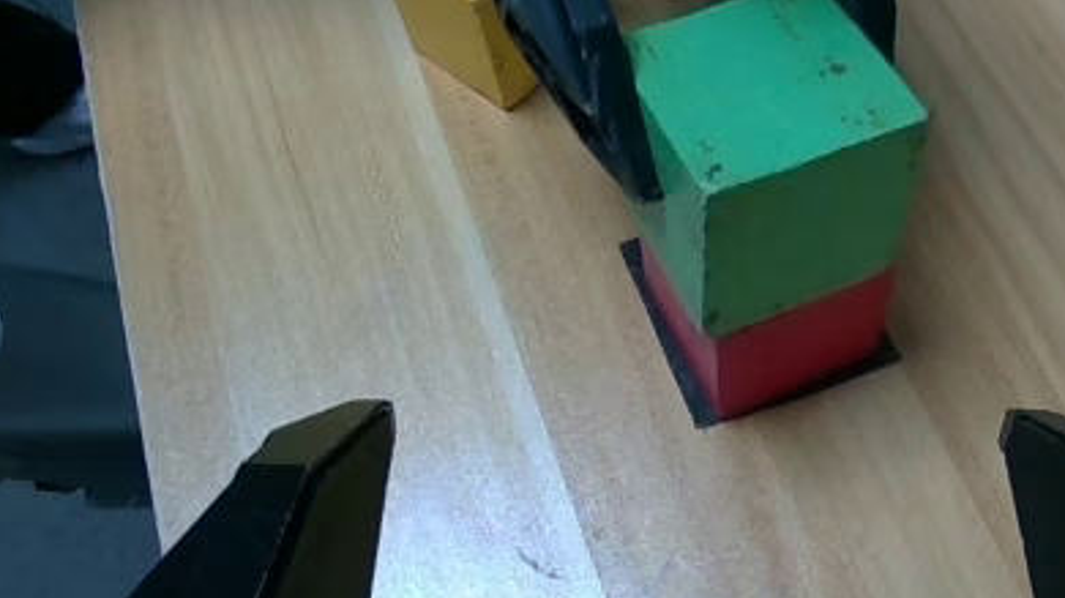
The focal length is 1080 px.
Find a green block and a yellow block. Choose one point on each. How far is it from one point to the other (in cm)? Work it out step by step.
Green block: pixel (782, 129), depth ~ 17.6 cm
Yellow block: pixel (449, 15), depth ~ 26.7 cm
Difference in the image plane ~ 8.5 cm
Depth difference = 26.7 - 17.6 = 9.1 cm
Distance = sqrt(difference in the image plane**2 + depth difference**2) = sqrt(8.5**2 + 9.1**2) = 12.5 cm
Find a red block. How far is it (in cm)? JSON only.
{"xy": [776, 356], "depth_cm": 22.5}
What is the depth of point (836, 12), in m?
0.19
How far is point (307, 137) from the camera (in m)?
0.29
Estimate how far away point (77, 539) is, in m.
1.03
